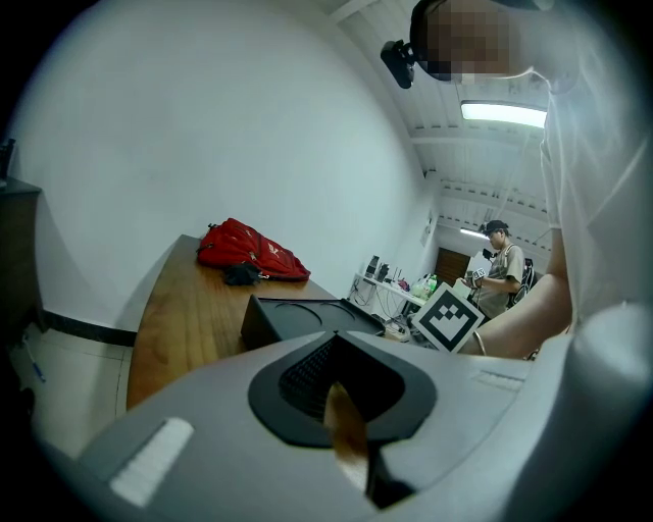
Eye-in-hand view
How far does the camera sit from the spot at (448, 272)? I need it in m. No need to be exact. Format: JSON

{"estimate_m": 4.6}

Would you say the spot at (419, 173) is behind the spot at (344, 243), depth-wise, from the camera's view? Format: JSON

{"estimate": true}

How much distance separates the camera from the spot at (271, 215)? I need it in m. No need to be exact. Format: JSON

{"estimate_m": 0.8}

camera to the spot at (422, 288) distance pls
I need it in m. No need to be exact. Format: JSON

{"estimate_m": 1.4}

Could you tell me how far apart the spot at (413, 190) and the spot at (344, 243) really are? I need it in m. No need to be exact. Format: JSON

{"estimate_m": 1.7}

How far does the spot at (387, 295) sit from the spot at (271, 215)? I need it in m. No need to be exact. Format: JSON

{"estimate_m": 1.7}

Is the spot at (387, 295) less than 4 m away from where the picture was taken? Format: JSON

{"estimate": true}

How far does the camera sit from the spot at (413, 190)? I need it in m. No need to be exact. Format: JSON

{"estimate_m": 2.1}

